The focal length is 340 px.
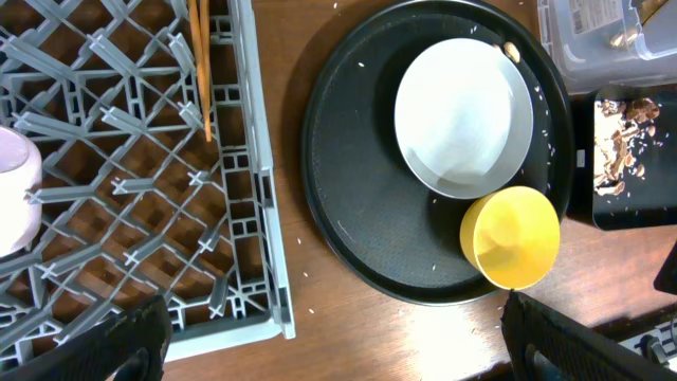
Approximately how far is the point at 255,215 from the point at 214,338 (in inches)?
4.89

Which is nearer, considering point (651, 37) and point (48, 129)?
point (48, 129)

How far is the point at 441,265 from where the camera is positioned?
423mm

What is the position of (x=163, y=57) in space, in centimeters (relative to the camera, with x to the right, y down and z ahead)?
(-17.0, -12.9, 32.9)

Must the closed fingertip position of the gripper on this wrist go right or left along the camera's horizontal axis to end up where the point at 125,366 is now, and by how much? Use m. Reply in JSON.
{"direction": "left", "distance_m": 0.050}

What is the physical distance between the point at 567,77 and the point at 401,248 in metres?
0.33

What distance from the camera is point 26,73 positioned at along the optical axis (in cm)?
29.7

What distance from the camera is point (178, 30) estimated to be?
332 mm

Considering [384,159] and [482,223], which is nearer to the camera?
[384,159]

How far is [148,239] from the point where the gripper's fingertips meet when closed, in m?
0.27

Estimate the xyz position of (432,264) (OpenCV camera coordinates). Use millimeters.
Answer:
(113, 89, 419)

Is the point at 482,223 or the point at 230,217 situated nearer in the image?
the point at 230,217

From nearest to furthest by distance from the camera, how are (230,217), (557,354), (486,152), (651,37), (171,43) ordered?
(557,354) → (171,43) → (230,217) → (486,152) → (651,37)

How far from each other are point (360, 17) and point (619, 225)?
0.46m

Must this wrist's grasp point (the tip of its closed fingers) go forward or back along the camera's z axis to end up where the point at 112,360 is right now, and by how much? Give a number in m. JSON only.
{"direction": "back", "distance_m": 0.023}

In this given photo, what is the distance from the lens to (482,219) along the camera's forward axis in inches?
16.93

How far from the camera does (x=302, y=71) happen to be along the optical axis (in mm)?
375

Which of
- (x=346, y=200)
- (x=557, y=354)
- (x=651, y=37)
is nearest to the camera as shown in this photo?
(x=557, y=354)

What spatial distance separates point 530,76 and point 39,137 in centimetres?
54.4

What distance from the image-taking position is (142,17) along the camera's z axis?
327mm

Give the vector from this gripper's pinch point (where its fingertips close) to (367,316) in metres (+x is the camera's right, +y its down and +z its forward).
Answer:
(0.034, 0.114, 0.309)

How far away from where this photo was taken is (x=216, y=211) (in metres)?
0.35

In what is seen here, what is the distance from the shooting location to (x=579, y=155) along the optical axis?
0.45 m

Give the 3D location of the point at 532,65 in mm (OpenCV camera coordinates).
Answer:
(250, -163, 440)

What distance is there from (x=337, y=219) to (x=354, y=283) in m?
0.08

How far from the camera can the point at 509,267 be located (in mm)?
424

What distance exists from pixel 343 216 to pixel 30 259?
0.29 metres
